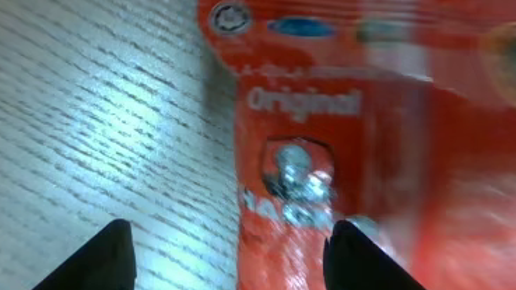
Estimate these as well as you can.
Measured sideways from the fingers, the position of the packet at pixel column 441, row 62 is 2 inches to the right.
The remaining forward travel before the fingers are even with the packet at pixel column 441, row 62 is 1 inch.
